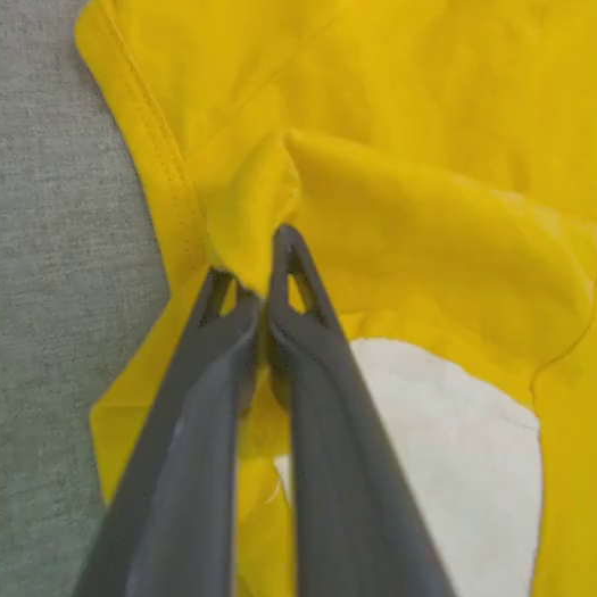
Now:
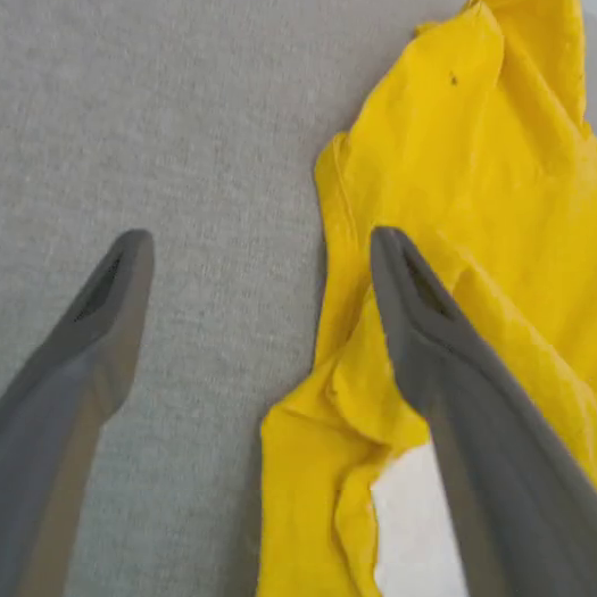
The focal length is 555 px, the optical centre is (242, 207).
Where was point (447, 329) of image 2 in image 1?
on the gripper
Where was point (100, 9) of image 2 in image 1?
out of view
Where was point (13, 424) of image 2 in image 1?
on the gripper
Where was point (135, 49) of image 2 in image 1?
out of view
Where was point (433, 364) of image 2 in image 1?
on the gripper
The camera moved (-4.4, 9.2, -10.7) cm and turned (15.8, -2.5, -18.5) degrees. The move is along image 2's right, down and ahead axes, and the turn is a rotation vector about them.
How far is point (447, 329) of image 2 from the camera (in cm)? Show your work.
Match in image 1: it moves with the camera, so can't triangulate
Estimated depth ≈ 8.0 cm
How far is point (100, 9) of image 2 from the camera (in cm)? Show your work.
Match in image 1: out of view, so can't triangulate
Estimated depth ≈ 21.0 cm
